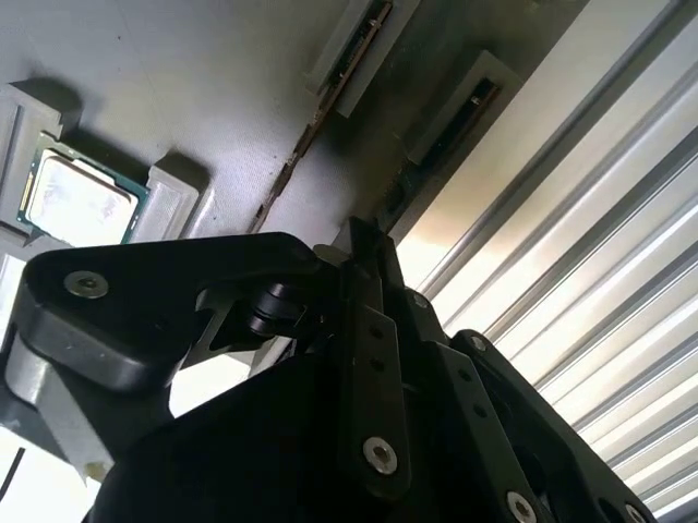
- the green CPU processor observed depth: 14 centimetres
